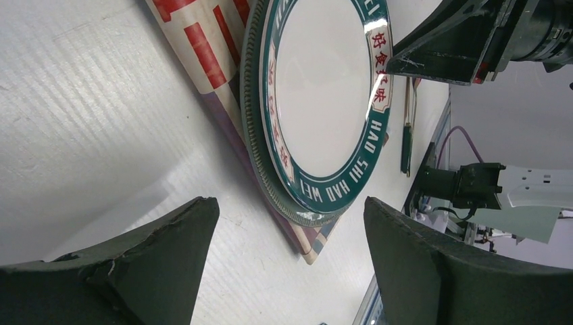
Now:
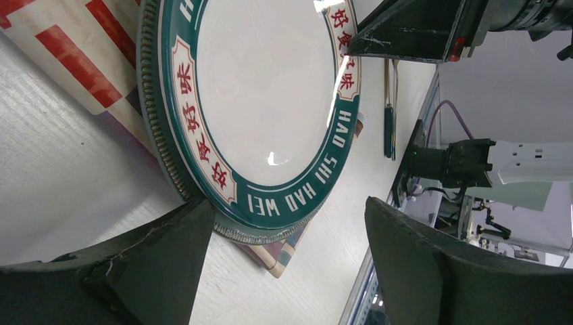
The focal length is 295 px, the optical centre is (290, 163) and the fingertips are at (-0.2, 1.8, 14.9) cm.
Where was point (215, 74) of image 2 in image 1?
[287, 73]
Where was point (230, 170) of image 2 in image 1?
[289, 156]
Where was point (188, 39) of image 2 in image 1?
[275, 42]
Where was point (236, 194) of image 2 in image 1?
[293, 176]
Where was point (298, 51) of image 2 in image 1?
[345, 64]
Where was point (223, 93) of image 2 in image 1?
[291, 89]
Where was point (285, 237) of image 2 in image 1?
[321, 225]
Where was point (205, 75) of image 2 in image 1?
[281, 73]
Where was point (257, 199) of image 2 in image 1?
[306, 185]
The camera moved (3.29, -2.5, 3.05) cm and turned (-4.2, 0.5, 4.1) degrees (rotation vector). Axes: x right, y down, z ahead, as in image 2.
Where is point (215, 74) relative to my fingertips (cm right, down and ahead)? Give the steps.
Same point in image 1: (287, 73)
Lens distortion: small
With the camera's turn undone = (287, 73) rotated by (4.2, -0.5, -4.1) degrees = (277, 49)
Parallax in x = 277 - 215 = 62 px
Pixels from centre = 277 - 290 = -13 px
Depth = (focal length * move right - pixels from centre * move ahead) / parallax = (295 * 3.29 - (-13) * 3.05) / 62 = (970.55 - (-39.65)) / 62 = 1010.2 / 62 = 16.3 cm
Right of the camera = (x - centre x) * depth / focal length = (215 - 290) * 16.3 / 295 = -4.1 cm
Down from the camera = (y - centre y) * depth / focal length = (74 - 163) * 16.3 / 295 = -4.9 cm
Offset = (right, down, depth) - fingertips = (-4.1, -4.9, 16.3) - (-0.2, 1.8, 14.9) = (-3.9, -6.7, 1.4) cm
Between the fingers? no
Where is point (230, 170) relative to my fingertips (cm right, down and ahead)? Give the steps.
Same point in image 1: (289, 156)
Lens distortion: small
With the camera's turn undone = (289, 156) rotated by (4.2, -0.5, -4.1) degrees = (285, 134)
Parallax in x = 285 - 230 = 55 px
Pixels from centre = 285 - 290 = -5 px
Depth = (focal length * move right - pixels from centre * move ahead) / parallax = (295 * 3.29 - (-5) * 3.05) / 55 = (970.55 - (-15.25)) / 55 = 985.8 / 55 = 17.9 cm
Right of the camera = (x - centre x) * depth / focal length = (230 - 290) * 17.9 / 295 = -3.6 cm
Down from the camera = (y - centre y) * depth / focal length = (170 - 163) * 17.9 / 295 = 0.4 cm
Offset = (right, down, depth) - fingertips = (-3.6, 0.4, 17.9) - (-0.2, 1.8, 14.9) = (-3.4, -1.4, 3.0) cm
Between the fingers? no
